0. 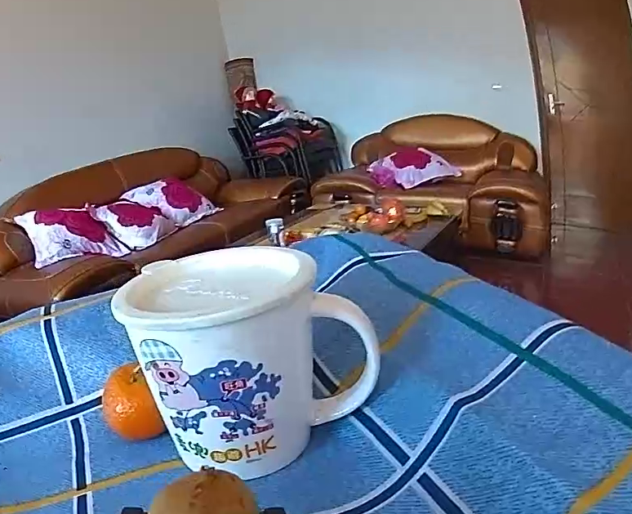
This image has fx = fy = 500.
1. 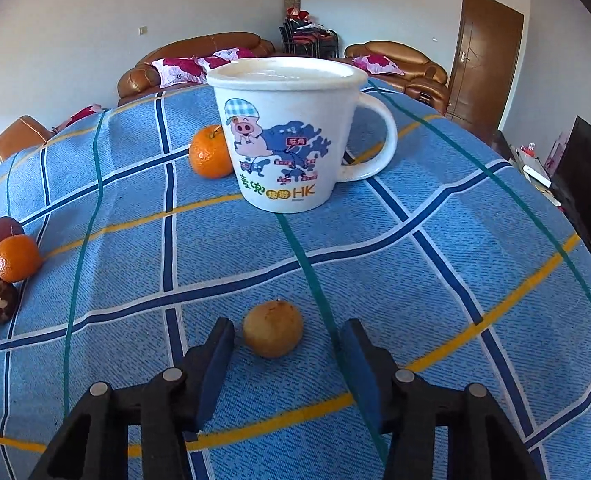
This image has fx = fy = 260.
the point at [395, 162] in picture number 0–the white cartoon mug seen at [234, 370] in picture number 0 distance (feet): 10.7
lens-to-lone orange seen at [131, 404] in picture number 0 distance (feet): 0.9
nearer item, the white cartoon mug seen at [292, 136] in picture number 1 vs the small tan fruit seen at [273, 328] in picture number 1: small tan fruit
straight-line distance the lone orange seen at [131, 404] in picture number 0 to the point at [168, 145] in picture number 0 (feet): 12.2
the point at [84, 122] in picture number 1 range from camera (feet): 0.7
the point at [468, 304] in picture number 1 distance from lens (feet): 0.4
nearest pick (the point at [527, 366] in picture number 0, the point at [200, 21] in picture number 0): point at [527, 366] in picture number 0
